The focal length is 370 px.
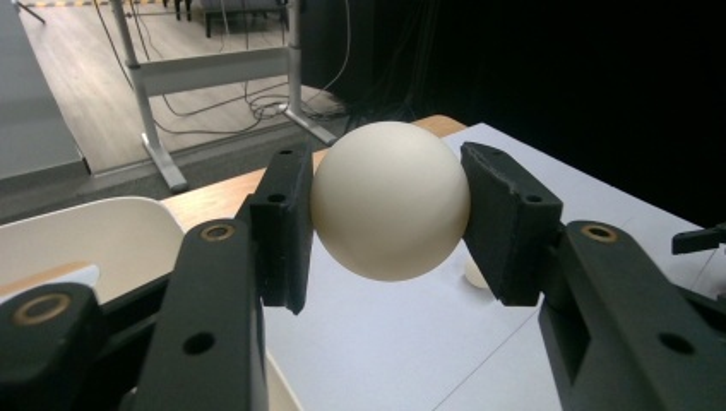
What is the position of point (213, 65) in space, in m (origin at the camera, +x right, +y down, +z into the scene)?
(-0.714, -0.667, 1.766)

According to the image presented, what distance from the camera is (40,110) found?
1441 millimetres

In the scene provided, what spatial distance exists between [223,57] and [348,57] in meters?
0.642

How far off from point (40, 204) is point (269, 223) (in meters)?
1.826

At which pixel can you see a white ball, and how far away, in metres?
[391, 201], 0.098 metres

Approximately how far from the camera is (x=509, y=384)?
0.308 meters

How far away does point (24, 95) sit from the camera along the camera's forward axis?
1.389 meters

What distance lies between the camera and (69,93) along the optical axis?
7.247ft

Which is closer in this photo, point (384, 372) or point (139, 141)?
point (384, 372)

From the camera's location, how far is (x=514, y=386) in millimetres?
307

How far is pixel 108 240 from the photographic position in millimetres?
233

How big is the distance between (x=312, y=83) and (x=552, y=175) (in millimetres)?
1885

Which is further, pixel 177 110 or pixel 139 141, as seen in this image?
pixel 177 110

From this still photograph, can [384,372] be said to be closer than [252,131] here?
Yes

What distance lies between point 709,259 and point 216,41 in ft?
12.193

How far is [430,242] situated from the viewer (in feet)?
0.331

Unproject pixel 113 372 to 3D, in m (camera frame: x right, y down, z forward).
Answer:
(-0.042, 0.029, 0.063)

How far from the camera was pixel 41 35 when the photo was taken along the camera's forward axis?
9.730 ft
